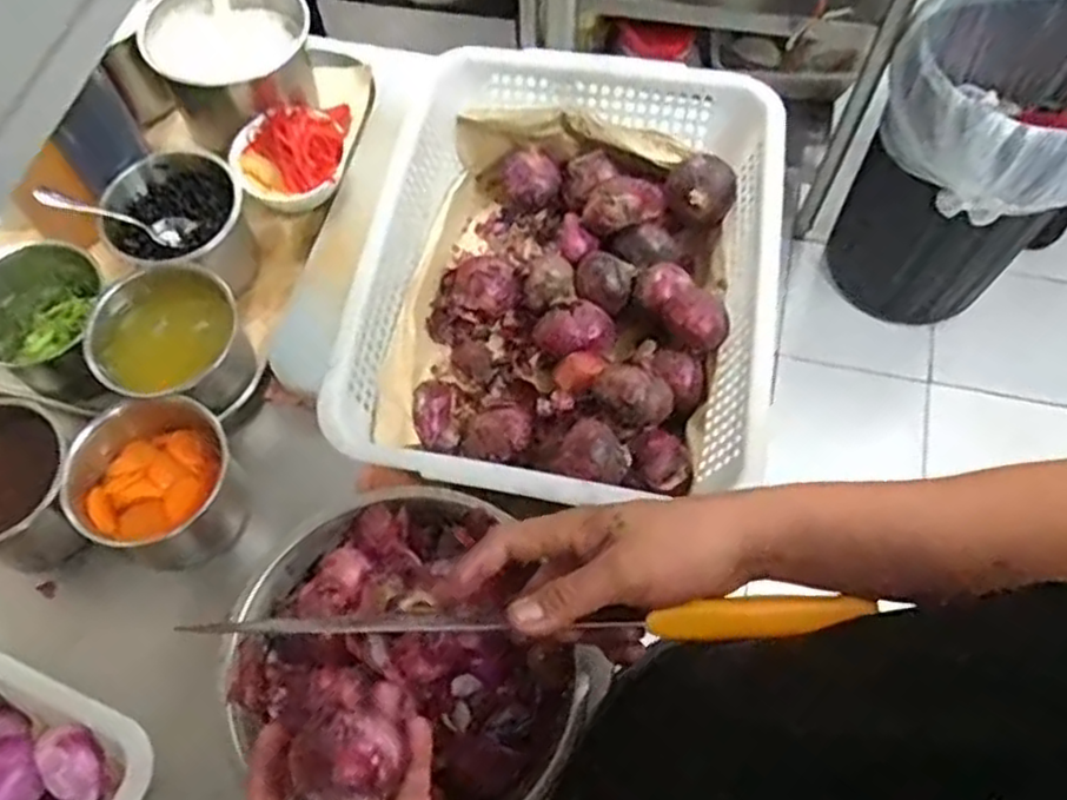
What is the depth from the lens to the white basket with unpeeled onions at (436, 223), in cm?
66.8
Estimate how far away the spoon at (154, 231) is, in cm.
72.0
